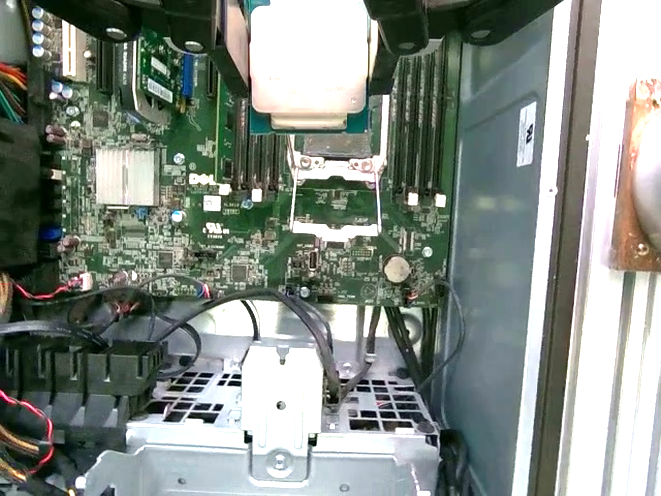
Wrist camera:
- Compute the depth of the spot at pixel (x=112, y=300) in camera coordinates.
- 31.7 centimetres
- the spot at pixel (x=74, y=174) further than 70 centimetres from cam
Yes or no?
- no
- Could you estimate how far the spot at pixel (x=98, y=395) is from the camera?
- 25.1 centimetres
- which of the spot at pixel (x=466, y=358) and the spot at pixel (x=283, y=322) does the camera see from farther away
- the spot at pixel (x=283, y=322)
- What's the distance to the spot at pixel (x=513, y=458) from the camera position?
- 18.2 centimetres
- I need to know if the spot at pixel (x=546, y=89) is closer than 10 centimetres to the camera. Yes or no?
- no
